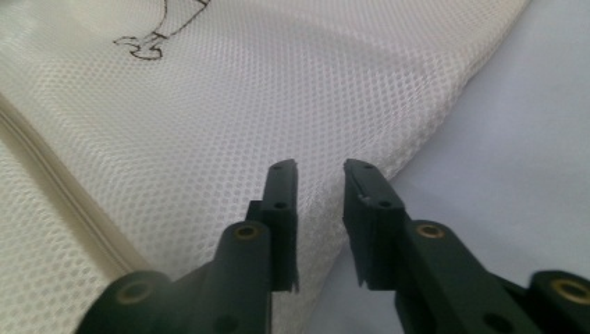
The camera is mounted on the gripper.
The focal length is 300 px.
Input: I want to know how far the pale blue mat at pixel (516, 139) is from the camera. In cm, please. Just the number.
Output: 14.4
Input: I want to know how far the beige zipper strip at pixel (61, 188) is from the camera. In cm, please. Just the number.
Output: 11.3
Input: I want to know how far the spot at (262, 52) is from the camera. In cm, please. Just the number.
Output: 19.3
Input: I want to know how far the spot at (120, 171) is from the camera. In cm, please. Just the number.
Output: 11.9
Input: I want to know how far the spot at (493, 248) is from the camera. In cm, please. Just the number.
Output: 11.9
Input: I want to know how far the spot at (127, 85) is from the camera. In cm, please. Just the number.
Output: 18.5
